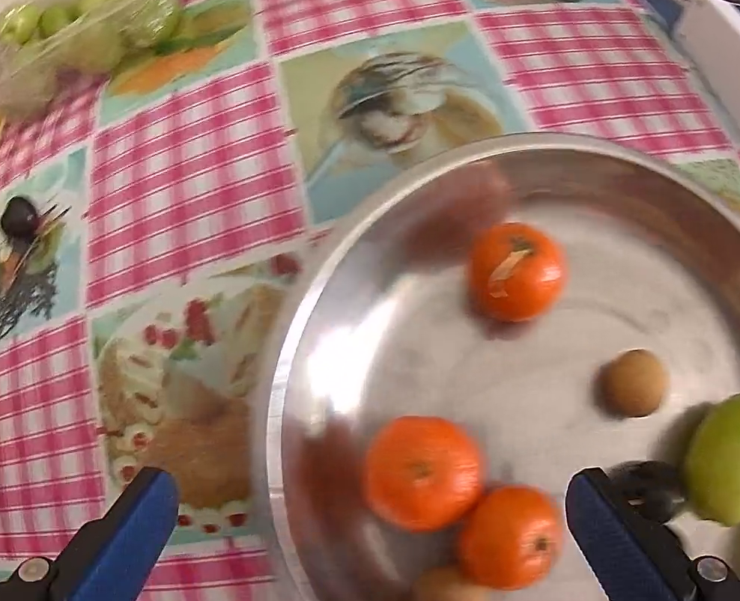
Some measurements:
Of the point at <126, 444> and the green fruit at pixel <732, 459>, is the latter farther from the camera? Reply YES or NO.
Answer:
NO.
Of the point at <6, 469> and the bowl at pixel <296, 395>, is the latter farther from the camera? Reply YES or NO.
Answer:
NO.
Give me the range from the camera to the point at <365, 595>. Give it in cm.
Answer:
14.3 centimeters.
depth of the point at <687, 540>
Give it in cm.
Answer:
14.0 centimeters.
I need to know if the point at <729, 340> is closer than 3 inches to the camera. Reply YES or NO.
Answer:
NO.
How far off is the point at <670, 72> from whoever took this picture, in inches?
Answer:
8.6 inches.
